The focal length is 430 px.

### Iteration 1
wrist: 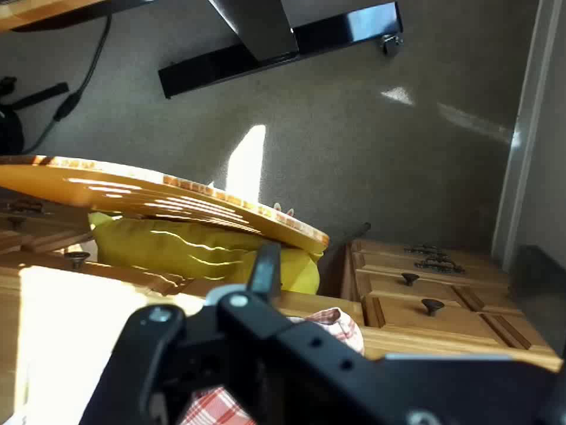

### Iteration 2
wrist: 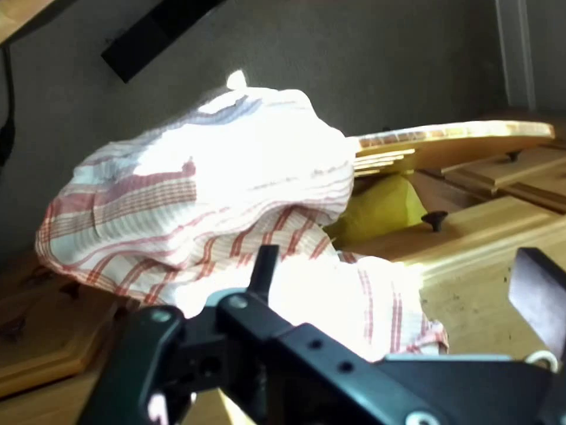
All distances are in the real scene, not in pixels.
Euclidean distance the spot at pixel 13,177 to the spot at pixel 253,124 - 96.7 centimetres
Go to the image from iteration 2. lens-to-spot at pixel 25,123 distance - 104.5 centimetres
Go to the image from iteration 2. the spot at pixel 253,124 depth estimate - 32.6 centimetres
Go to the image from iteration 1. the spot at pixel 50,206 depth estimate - 106.1 centimetres
